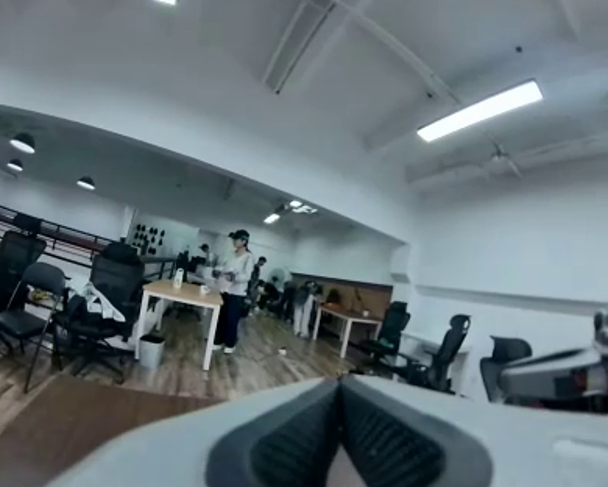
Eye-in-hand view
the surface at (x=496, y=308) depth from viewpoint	260 centimeters.
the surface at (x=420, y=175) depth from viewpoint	384 centimeters.
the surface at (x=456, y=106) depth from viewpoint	216 centimeters.
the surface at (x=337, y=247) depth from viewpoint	656 centimeters.
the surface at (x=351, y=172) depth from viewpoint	368 centimeters.
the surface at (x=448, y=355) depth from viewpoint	205 centimeters.
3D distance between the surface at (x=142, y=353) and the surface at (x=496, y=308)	450 centimeters.
